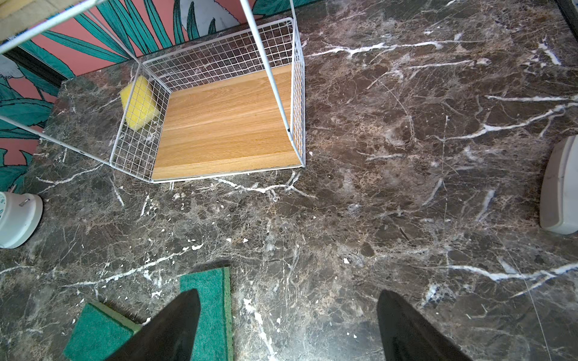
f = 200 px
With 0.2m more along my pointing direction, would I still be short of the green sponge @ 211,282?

No

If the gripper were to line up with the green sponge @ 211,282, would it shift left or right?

Left

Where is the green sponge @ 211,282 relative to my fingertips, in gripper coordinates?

Left 0.107m / down 0.156m / forward 0.137m

